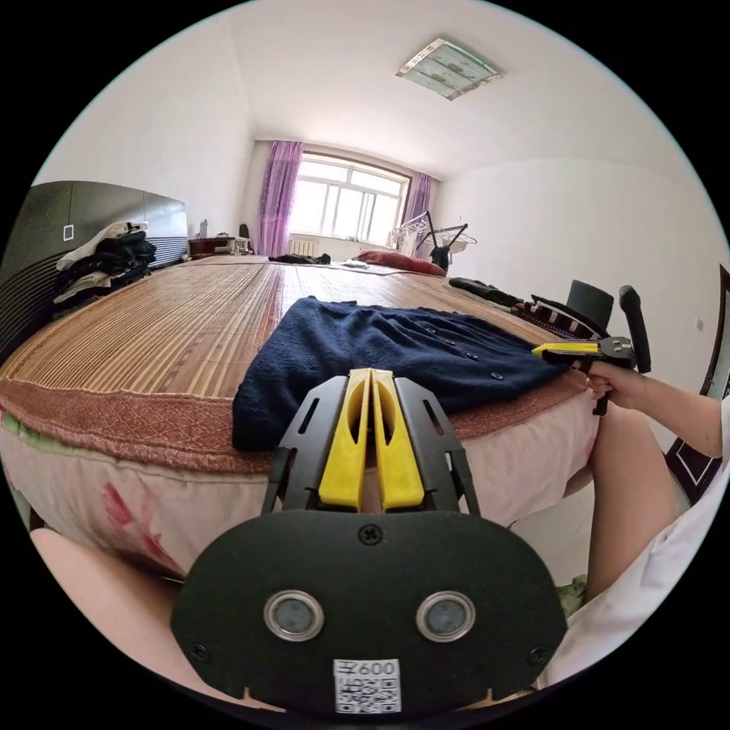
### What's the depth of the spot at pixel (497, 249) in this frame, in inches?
136.8 inches

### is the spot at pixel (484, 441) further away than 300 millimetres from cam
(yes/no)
no

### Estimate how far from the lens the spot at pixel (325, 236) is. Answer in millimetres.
5134 millimetres

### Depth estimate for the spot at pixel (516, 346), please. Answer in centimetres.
46.4 centimetres

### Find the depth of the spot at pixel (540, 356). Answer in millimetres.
421 millimetres

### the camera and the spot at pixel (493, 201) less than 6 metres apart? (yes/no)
yes

